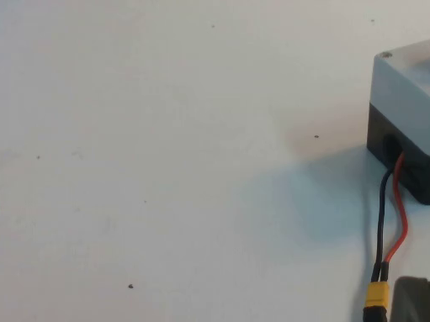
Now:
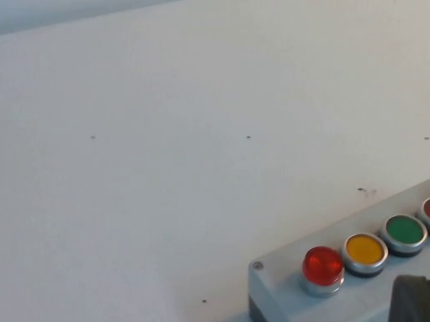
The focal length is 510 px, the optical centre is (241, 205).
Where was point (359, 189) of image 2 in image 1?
out of view
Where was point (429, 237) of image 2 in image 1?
out of view
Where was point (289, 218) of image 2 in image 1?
hidden
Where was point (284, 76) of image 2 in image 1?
out of view
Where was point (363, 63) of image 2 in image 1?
out of view
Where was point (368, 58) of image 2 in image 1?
out of view
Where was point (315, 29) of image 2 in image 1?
out of view
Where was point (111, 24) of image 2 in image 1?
out of view
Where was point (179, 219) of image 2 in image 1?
[296, 79]
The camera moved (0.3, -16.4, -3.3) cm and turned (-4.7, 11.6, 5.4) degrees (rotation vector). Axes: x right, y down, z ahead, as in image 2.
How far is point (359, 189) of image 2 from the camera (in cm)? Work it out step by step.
Match in image 1: out of view, so can't triangulate
Depth ≈ 48.5 cm
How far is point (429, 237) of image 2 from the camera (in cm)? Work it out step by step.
Match in image 1: out of view, so can't triangulate
Depth ≈ 35.3 cm
